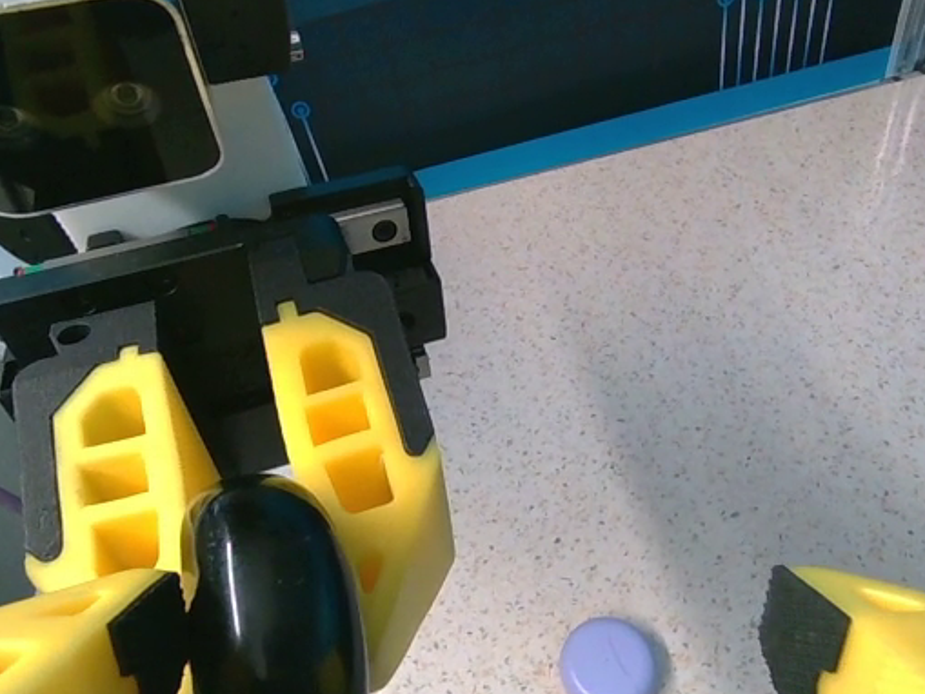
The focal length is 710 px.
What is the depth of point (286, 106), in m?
0.689
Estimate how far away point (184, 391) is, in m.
0.156
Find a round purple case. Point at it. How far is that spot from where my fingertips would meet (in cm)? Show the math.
Where the fingertips would meet: pixel (474, 604), depth ≈ 9.3 cm
Round purple case: pixel (611, 665), depth ≈ 35.4 cm
Ahead = object depth - fingertip depth = 35.4 - 9.3 = 26.1 cm
Right of the fingertips ≈ 7.2 cm
Down from the fingertips ≈ 12.8 cm
Straight-line distance = √(ahead² + right² + down²) = √(26.1² + 7.2² + 12.8²) = 29.9 cm
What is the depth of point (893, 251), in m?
0.540
